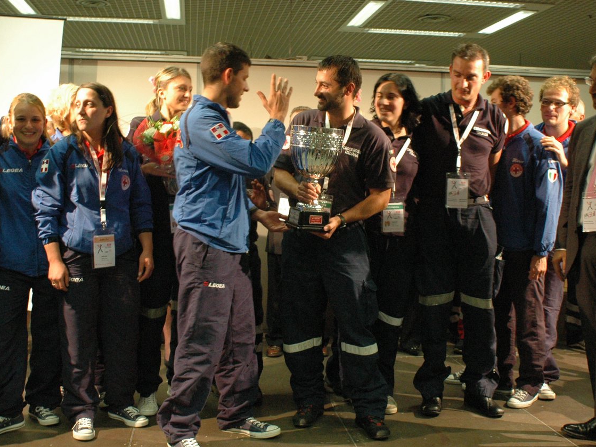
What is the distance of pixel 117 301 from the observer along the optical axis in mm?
2718

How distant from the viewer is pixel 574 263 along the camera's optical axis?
9.36 feet

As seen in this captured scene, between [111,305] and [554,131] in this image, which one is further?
[554,131]

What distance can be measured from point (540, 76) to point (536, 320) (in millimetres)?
2581

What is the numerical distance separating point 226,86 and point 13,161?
1.06 metres

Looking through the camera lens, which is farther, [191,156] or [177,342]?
[177,342]

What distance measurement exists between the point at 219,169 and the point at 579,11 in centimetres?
598

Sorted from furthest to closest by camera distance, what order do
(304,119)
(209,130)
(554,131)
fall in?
(554,131), (304,119), (209,130)

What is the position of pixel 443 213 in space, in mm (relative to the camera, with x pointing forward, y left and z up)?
(2998, -729, 49)

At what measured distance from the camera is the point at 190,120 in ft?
8.14

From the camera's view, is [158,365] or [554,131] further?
[554,131]

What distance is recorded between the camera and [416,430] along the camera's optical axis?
9.28 ft

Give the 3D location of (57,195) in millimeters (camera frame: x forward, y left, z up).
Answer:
(2619, 1082, 125)

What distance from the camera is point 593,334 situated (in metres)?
2.75

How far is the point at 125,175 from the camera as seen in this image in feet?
9.09

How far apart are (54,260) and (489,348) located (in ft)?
7.05

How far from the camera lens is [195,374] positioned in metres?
2.44

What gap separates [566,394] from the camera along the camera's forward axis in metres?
3.49

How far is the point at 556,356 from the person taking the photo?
4.38 m

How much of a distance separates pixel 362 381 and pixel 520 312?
105 cm

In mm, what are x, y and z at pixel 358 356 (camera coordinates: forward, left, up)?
(2780, -281, -616)

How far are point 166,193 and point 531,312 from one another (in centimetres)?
204

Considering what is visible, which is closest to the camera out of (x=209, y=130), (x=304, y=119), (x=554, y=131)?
(x=209, y=130)
